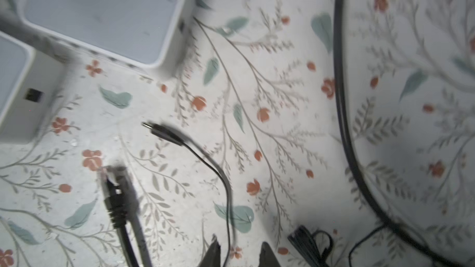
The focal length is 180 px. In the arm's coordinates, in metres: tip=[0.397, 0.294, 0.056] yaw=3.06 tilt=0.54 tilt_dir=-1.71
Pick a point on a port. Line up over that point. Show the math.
Port: pixel (33, 94)
Where the gripper would land: (236, 224)
Gap right in the image ≈ -0.147 m
Gap up in the image ≈ 0.092 m
Image right, in the arm's axes = (cos(yaw), sin(yaw)) = (cos(3.06), sin(3.06)) = (-0.997, 0.082)
Image up, in the arm's axes = (-sin(yaw), cos(yaw)) = (-0.082, -0.997)
Move = gap right × image right + gap up × image up = -0.147 × (-0.997, 0.082) + 0.092 × (-0.082, -0.997) = (0.139, -0.104) m
Target = tip + move = (0.397, 0.294) + (0.139, -0.104) = (0.536, 0.190) m
Distance to move = √(0.139² + (-0.104)²) = 0.174 m
Lined up already (within 0.02 m)? 0.174 ≥ 0.02, so no
